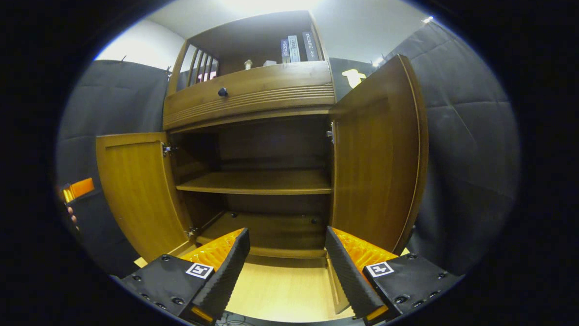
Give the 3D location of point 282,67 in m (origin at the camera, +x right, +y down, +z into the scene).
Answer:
(-0.018, -0.289, 0.342)

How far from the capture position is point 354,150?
22.4cm

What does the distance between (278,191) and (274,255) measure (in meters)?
0.290

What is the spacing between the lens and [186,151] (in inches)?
20.86

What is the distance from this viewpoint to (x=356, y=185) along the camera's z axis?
0.223 m

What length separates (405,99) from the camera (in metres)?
0.087

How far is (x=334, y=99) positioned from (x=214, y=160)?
0.644m

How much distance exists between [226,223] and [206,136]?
49.3 cm

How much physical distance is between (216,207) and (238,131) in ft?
1.499

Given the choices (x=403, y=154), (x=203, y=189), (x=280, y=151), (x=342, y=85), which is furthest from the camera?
(x=342, y=85)

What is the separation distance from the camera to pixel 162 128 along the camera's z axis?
0.404 metres

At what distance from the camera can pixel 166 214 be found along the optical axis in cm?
39.7

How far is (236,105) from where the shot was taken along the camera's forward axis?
367 mm

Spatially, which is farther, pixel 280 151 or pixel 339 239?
pixel 280 151

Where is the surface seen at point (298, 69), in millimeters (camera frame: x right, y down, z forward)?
(24, -274, 338)

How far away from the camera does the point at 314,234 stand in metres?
0.583

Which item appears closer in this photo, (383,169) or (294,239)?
(383,169)
